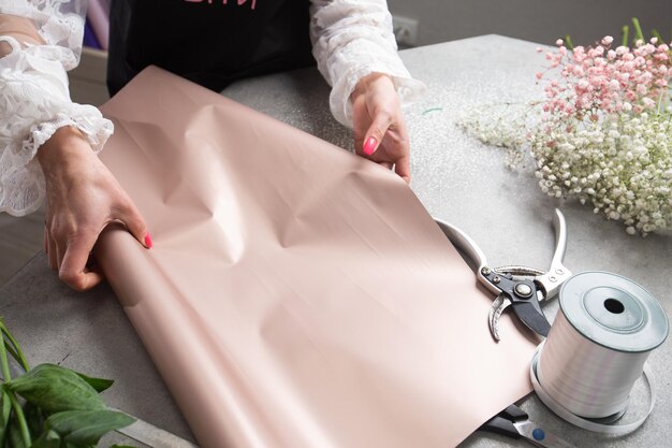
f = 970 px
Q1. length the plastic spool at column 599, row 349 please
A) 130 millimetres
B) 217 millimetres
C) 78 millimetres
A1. A

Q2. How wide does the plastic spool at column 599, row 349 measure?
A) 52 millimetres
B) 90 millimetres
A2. B

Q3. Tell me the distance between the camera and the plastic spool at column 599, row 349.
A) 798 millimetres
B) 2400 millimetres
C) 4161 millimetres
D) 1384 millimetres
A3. A

